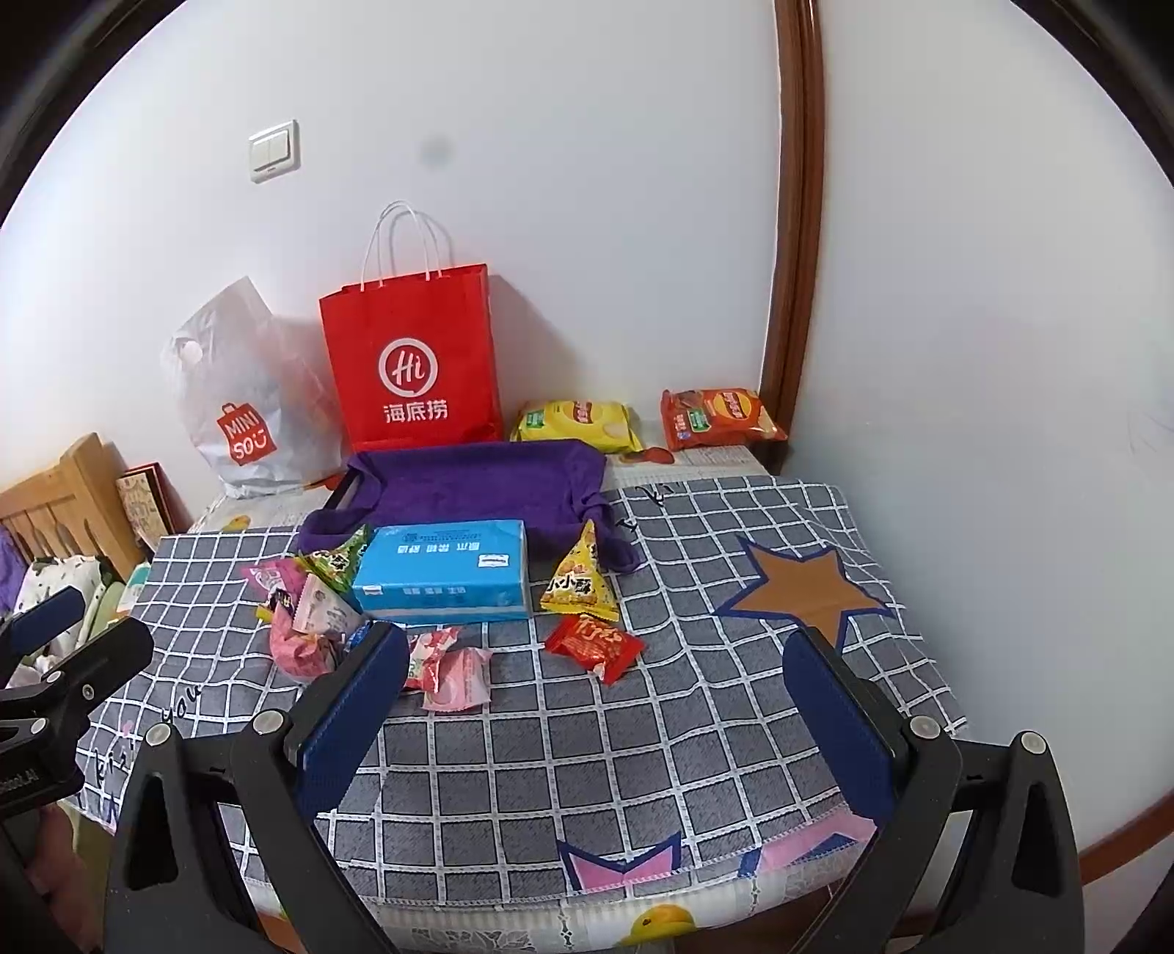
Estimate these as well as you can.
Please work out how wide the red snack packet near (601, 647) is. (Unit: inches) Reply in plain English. I'd put it at 1.6 inches.
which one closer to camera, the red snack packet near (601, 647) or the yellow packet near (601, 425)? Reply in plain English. The red snack packet is closest.
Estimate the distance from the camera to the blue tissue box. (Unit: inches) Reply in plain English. Maybe 14.4 inches.
